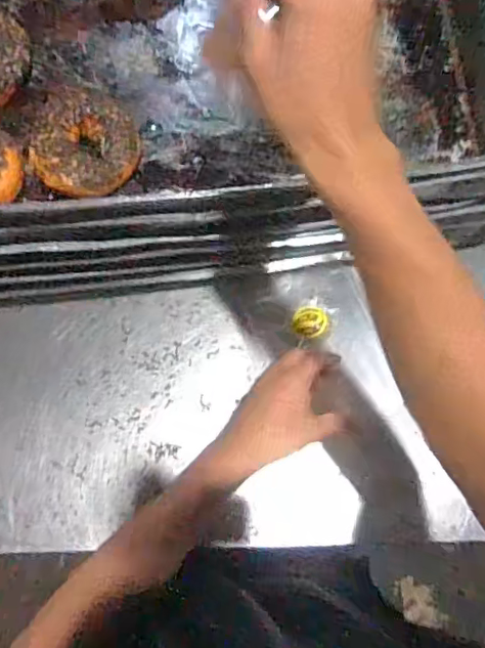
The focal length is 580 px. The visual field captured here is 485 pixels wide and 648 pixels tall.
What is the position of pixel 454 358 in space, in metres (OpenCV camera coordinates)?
(0.118, 0.019, 0.326)

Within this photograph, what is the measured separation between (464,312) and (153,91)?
39.0 cm

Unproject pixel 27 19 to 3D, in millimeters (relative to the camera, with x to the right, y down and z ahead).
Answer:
(-216, -305, 573)

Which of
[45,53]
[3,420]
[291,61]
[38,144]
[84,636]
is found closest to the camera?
[291,61]

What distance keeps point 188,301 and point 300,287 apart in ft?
0.437

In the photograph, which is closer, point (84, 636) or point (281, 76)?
point (281, 76)

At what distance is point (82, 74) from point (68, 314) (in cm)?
26.6

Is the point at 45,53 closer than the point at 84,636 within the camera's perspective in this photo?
No

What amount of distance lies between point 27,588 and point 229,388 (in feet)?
0.970

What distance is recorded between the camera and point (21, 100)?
0.554 meters

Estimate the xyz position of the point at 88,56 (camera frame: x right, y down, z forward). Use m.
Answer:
(-0.155, -0.269, 0.576)

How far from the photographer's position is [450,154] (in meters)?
0.562

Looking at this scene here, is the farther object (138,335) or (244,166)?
(138,335)

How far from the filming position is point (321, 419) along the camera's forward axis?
49.8cm

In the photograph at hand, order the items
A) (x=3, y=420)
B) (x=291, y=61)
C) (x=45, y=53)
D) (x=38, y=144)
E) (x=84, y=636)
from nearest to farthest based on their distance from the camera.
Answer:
(x=291, y=61) < (x=84, y=636) < (x=38, y=144) < (x=45, y=53) < (x=3, y=420)

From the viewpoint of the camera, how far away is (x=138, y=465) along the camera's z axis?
2.044 feet

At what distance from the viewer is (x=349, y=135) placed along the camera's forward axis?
0.966 feet

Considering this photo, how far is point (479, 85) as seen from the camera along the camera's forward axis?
1.920ft

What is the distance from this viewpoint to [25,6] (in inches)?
22.66

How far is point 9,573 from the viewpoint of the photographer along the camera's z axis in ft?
1.980

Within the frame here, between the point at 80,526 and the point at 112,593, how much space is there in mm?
204

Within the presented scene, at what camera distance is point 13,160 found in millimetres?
509

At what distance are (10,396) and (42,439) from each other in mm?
65
